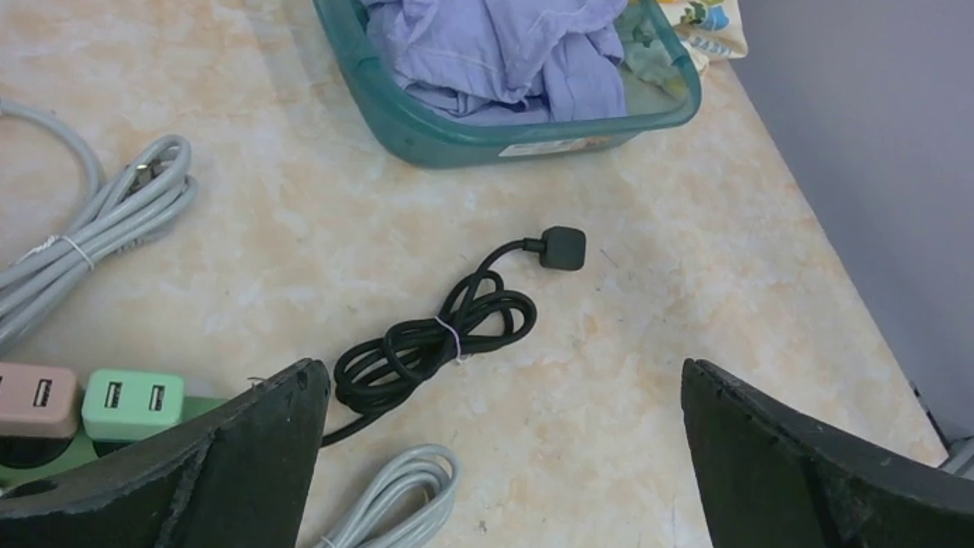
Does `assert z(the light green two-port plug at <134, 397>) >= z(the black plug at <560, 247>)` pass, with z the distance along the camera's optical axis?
No

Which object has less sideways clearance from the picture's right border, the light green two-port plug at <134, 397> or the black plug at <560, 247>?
The black plug

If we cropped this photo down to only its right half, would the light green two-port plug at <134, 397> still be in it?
No

